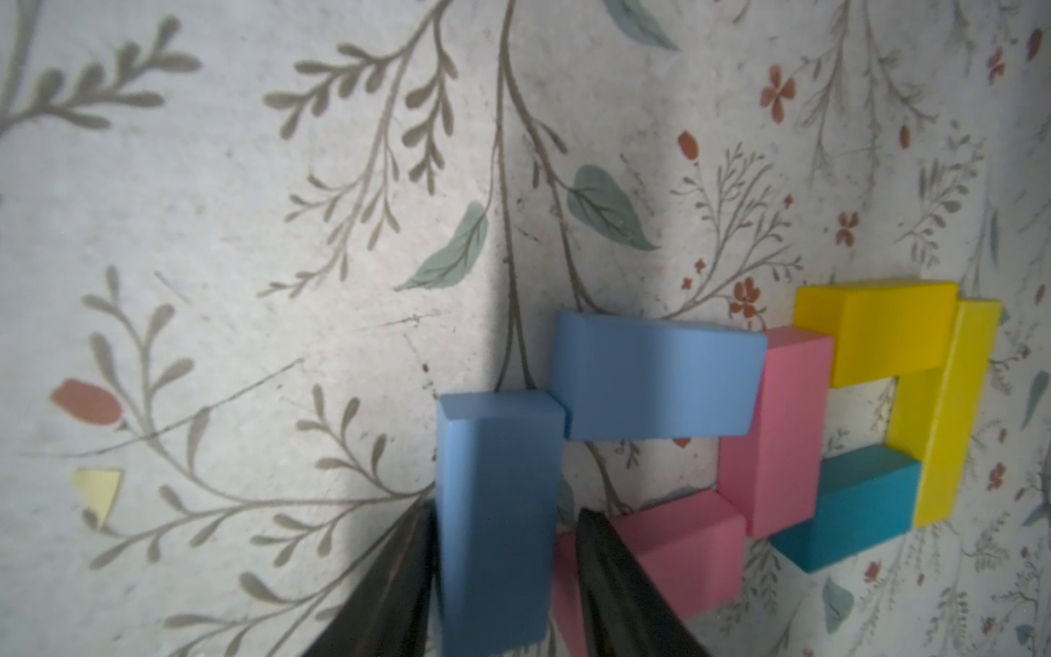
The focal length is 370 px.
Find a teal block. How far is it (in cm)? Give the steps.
Location: (854, 513)
Opposite edges: (774, 535), (921, 473)
Size in the image = √((921 − 774)² + (535 − 473)²) = 160 px
Actual size ≈ 6.4 cm
Distance = focal length × actual size ÷ size in the image = 370 × 6.4 ÷ 160 = 14.8 cm
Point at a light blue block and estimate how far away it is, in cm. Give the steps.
Location: (655, 381)
Opposite edges: (652, 438), (662, 320)
Size in the image = √((662 − 652)² + (438 − 320)²) = 118 px
Actual size ≈ 3.0 cm
Distance = focal length × actual size ÷ size in the image = 370 × 3.0 ÷ 118 = 9.4 cm
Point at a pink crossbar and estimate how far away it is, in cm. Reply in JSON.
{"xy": [778, 467], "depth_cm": 11.7}
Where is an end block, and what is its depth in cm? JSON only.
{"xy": [500, 449], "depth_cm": 8.1}
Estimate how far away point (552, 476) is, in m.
0.09
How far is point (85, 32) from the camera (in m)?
0.06
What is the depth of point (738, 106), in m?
0.11
